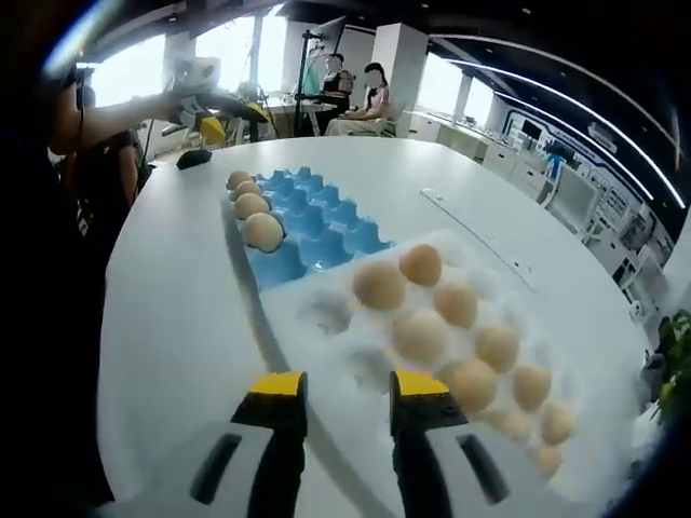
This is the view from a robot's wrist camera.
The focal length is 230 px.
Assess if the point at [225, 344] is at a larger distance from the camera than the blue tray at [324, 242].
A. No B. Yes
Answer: A. No
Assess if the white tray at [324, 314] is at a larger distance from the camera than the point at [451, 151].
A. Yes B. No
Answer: B. No
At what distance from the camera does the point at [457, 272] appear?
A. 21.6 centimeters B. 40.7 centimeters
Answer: A. 21.6 centimeters
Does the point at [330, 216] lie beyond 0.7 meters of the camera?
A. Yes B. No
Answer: B. No
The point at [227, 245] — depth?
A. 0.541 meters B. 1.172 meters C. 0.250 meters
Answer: C. 0.250 meters
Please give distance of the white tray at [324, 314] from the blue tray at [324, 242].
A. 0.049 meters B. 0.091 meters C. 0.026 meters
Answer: B. 0.091 meters
